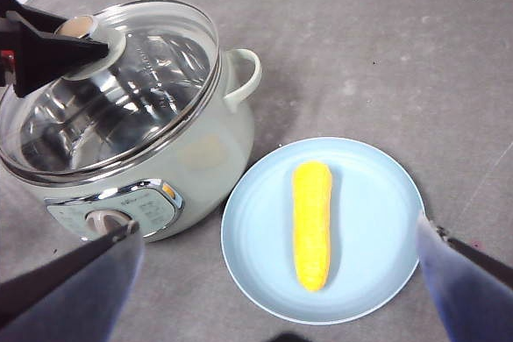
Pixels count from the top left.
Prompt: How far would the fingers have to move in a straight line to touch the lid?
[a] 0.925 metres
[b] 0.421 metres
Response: b

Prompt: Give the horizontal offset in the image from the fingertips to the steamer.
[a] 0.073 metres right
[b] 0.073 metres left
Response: b

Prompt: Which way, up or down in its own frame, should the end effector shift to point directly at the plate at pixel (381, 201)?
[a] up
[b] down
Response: b

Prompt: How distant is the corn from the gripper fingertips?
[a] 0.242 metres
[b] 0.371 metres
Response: a

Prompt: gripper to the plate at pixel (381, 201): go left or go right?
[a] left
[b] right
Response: b

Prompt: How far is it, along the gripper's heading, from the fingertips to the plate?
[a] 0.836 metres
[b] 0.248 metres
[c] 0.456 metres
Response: b

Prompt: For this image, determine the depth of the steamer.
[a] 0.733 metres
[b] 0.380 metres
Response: b

